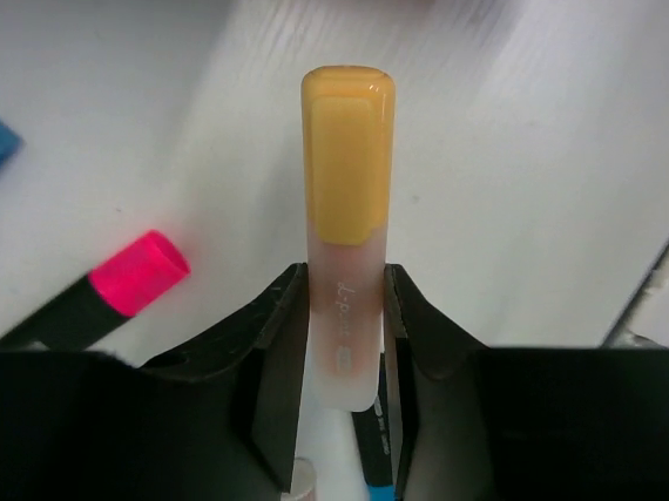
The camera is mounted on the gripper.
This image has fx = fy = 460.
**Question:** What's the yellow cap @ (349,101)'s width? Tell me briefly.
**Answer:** Something like 2.2 cm.

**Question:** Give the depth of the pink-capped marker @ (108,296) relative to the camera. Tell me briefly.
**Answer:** Close to 19.1 cm.

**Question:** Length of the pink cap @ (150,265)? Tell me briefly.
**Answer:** Estimated 3.5 cm.

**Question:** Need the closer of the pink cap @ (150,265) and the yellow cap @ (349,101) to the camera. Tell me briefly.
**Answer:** The yellow cap.

